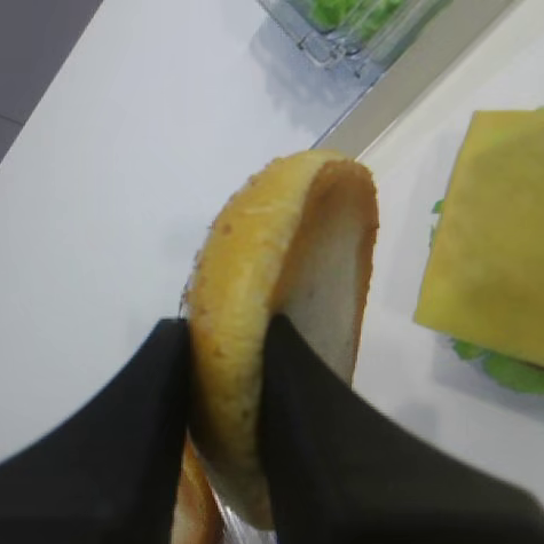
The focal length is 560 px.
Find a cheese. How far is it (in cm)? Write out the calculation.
Pixel: (507, 241)
Opposite edges: (498, 112), (498, 351)
Span in the image = 351 - 112 = 239 px
Real span ≈ 9.0 cm
Depth = focal length × real span / span in the image = 560 × 9.0 / 239 = 21.1 cm
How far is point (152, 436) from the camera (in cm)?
7.1
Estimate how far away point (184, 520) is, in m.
0.322
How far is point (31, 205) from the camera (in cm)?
56.5
